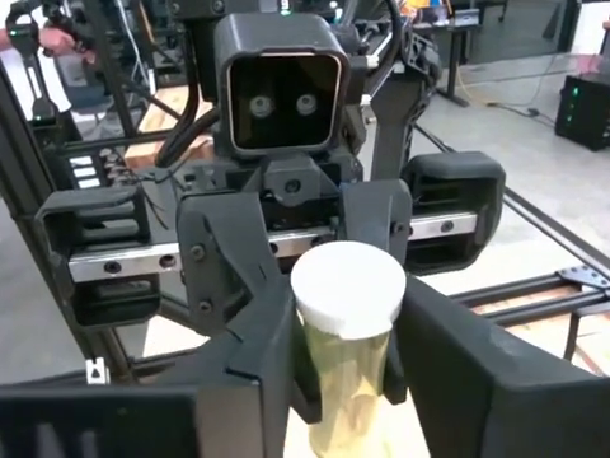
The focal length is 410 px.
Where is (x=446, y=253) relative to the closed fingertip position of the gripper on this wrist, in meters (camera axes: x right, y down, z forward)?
(0.057, -0.006, 0.096)

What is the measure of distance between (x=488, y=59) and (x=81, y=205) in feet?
18.426

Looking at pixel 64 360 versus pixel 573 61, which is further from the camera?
pixel 573 61

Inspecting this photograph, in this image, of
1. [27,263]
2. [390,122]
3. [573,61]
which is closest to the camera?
[390,122]

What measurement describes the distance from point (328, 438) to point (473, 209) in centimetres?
12.3

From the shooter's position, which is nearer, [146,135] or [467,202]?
[467,202]

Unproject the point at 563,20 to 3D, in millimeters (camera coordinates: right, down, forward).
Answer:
(2996, -2405, 4661)

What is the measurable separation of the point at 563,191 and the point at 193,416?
10.068 ft

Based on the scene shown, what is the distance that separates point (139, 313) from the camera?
17.5 centimetres

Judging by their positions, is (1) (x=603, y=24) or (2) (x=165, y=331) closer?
(2) (x=165, y=331)

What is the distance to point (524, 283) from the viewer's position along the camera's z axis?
667 millimetres

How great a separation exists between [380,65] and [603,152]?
11.236 feet

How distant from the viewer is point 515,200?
256.7cm

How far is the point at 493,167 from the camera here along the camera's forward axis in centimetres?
17.1

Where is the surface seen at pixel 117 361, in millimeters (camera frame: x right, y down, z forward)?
(-230, 163, 515)

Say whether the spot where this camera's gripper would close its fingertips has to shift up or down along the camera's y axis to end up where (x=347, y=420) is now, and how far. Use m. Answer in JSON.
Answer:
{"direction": "down", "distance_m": 0.030}

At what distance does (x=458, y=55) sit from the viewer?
4.485m

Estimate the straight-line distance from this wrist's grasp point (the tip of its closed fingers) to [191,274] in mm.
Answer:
68

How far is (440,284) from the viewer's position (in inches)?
28.12

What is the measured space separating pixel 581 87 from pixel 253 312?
12.338 ft

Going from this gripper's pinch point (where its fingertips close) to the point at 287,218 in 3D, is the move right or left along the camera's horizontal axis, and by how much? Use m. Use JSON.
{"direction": "left", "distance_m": 0.021}

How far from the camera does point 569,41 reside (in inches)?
187.59

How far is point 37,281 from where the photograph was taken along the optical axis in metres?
2.256

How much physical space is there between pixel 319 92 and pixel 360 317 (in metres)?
0.105

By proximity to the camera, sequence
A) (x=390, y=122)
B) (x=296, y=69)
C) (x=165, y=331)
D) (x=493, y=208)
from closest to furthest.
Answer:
(x=296, y=69) → (x=493, y=208) → (x=390, y=122) → (x=165, y=331)

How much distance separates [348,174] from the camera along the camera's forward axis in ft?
0.593

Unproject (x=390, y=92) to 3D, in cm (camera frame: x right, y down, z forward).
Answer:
(10.0, -15.8, 47.7)
